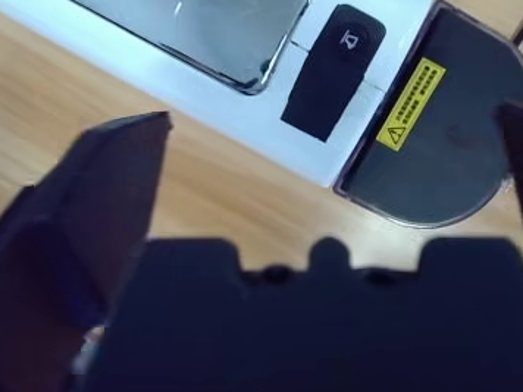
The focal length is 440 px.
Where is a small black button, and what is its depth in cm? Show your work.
Location: (350, 38)
Edges: (304, 130), (362, 13)
Apparent size = √((362 − 304)² + (130 − 13)²) = 131 px
Physical size ≈ 4.7 cm
Distance from the camera = focal length × physical size ÷ apparent size = 440 × 4.7 ÷ 131 = 15.8 cm
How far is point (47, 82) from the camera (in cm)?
39.2
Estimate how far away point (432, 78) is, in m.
0.206
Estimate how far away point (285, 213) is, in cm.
39.0
